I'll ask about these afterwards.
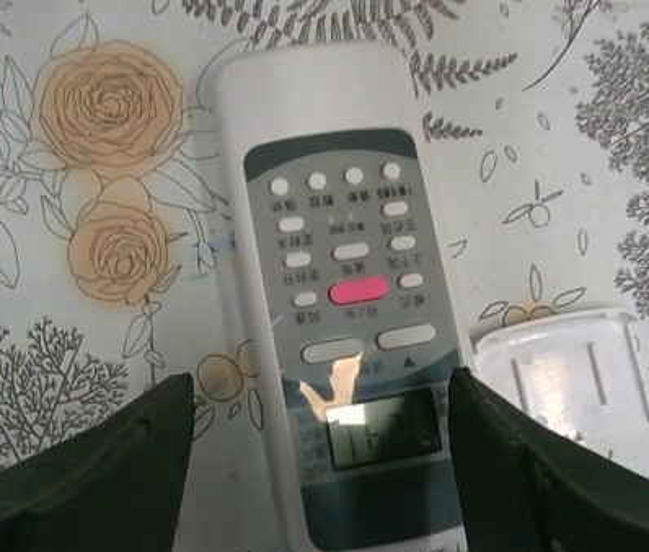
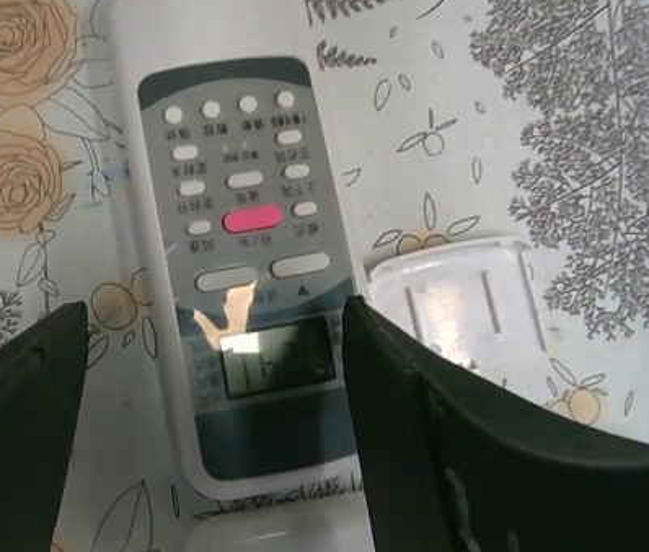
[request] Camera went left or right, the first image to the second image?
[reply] Right.
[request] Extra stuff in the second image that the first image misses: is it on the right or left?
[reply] Right.
